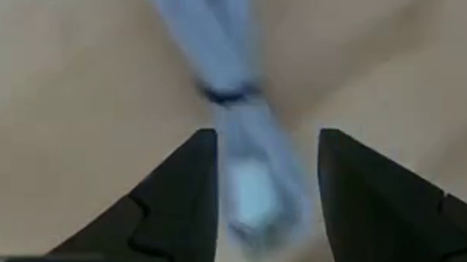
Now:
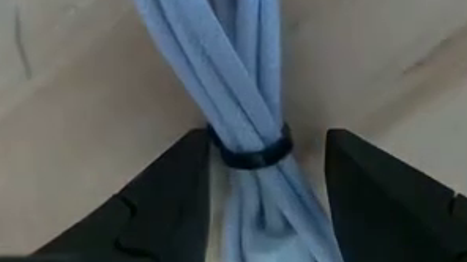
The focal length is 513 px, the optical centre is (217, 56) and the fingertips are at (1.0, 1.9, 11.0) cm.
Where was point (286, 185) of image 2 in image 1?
[259, 122]
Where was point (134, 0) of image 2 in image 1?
out of view
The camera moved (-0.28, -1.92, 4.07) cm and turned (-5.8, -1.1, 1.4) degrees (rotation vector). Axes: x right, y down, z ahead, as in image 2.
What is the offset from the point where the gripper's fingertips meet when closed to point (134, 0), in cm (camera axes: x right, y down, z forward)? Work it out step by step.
Same point in image 1: out of view, so can't triangulate
Estimated depth ≈ 9.2 cm
Right of the camera = (x - centre x) · depth / focal length = (134 - 217) · 9.2 / 513 = -1.5 cm
Down from the camera = (y - centre y) · depth / focal length = (0 - 56) · 9.2 / 513 = -1.0 cm
Offset = (right, down, depth) - fingertips = (-1.5, -1.0, 9.2) - (1.0, 1.9, 11.0) = (-2.5, -2.9, -1.8) cm
Would the fingertips close on that exact spot? no
